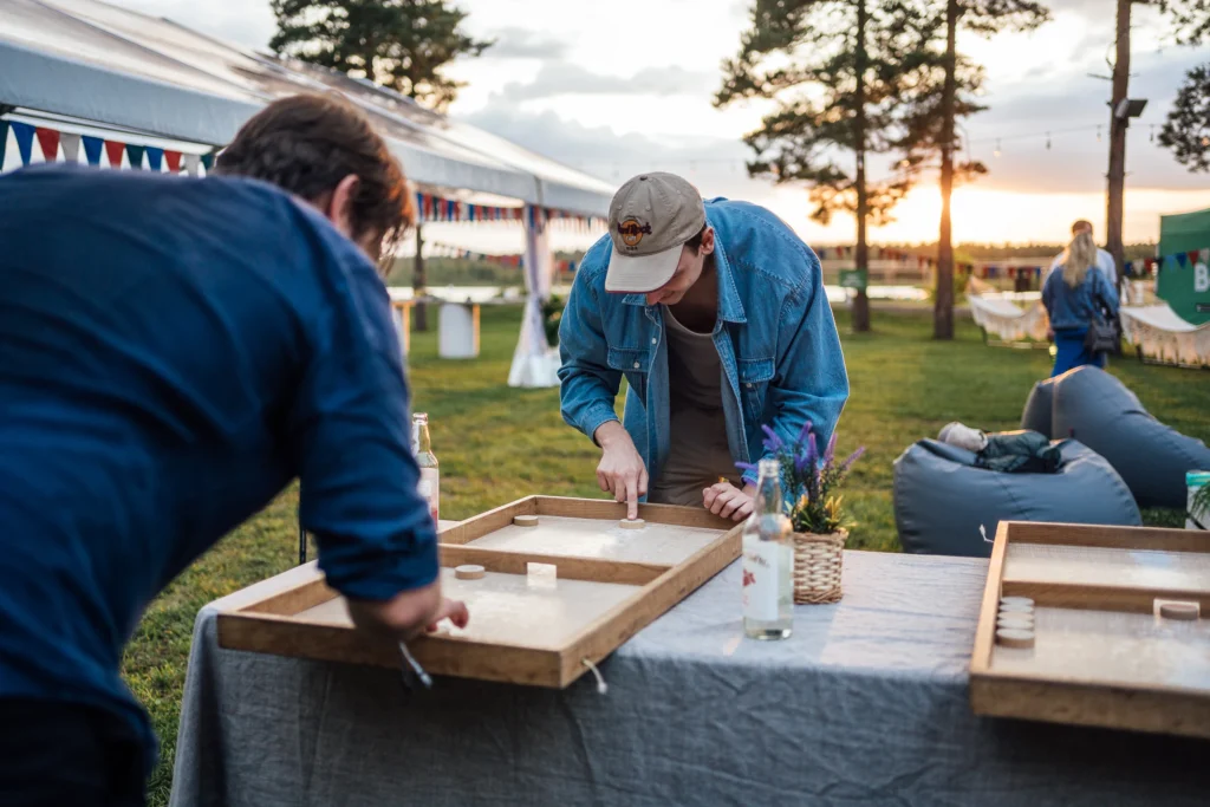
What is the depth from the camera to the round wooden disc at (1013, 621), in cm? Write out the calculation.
Edges: (997, 619), (1034, 621)
Real span across the line of sight ≈ 5.5 cm
Span in pixels = √((1034 - 997)² + (621 - 619)²) = 37 px
Focal length ≈ 1110 px
Distance = focal length × real span / span in pixels = 1110 × 5.5 / 37 = 165.0 cm
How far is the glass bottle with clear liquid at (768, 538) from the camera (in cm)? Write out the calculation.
Edges: (768, 459), (767, 640)
Real span across the line of sight ≈ 28.1 cm
Span in pixels = √((768 - 767)² + (640 - 459)²) = 181 px
Distance = focal length × real span / span in pixels = 1110 × 28.1 / 181 = 172.3 cm
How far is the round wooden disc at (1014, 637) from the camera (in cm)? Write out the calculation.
Edges: (994, 635), (1034, 639)
Real span across the line of sight ≈ 5.8 cm
Span in pixels = √((1034 - 994)² + (639 - 635)²) = 40 px
Distance = focal length × real span / span in pixels = 1110 × 5.8 / 40 = 160.9 cm
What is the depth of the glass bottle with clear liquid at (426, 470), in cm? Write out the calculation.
Edges: (419, 412), (437, 528)
Real span across the line of sight ≈ 26.0 cm
Span in pixels = √((437 - 419)² + (528 - 412)²) = 117 px
Distance = focal length × real span / span in pixels = 1110 × 26.0 / 117 = 246.7 cm
